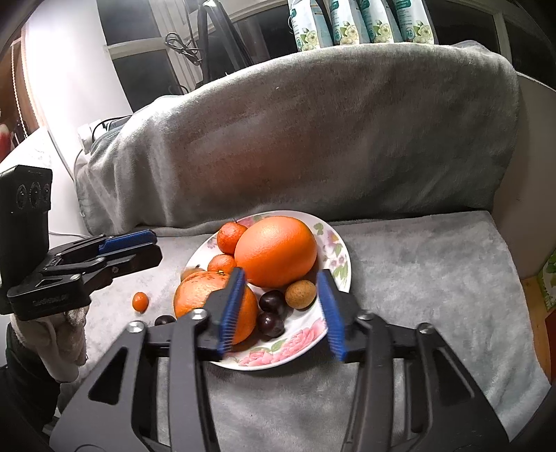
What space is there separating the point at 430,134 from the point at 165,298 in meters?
0.35

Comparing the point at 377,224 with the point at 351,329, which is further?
the point at 377,224

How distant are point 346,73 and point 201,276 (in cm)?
20.7

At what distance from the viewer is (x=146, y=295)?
9.77 inches

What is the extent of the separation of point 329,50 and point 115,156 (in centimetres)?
33.6

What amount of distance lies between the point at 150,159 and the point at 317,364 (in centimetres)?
32.0

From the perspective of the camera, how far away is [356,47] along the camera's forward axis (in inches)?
5.17

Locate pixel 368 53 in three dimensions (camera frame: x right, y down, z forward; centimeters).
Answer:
(7.5, -13.9, 12.8)

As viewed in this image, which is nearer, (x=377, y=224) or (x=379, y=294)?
(x=379, y=294)

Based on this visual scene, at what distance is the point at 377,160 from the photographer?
19.0 centimetres

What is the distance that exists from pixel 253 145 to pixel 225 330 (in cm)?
18.4

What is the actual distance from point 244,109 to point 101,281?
192 mm

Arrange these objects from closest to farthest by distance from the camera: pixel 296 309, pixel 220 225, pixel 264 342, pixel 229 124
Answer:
pixel 264 342 < pixel 296 309 < pixel 229 124 < pixel 220 225

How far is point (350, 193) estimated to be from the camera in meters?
0.22

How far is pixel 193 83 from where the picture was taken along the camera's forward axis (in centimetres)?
82.8

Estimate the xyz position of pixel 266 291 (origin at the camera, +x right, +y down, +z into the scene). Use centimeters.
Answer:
(-1.3, 7.1, 20.1)

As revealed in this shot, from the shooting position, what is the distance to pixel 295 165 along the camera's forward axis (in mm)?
220

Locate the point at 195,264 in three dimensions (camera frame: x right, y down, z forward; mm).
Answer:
(-98, 52, 230)

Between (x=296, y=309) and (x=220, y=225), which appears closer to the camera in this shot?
(x=296, y=309)

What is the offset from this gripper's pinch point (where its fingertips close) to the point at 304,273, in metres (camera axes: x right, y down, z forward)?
(0.020, 0.010, 0.053)

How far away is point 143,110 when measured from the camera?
0.24m

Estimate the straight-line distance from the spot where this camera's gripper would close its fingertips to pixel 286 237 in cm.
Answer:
5.0

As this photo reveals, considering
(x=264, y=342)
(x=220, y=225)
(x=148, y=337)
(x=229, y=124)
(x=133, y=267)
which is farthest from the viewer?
(x=220, y=225)

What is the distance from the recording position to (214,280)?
0.16m

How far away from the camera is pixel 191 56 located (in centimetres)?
22.7

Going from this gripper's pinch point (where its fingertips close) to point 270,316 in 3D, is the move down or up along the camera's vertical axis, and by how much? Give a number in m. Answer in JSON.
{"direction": "down", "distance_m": 0.042}

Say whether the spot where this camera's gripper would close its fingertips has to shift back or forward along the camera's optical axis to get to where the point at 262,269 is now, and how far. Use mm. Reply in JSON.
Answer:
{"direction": "forward", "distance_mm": 41}
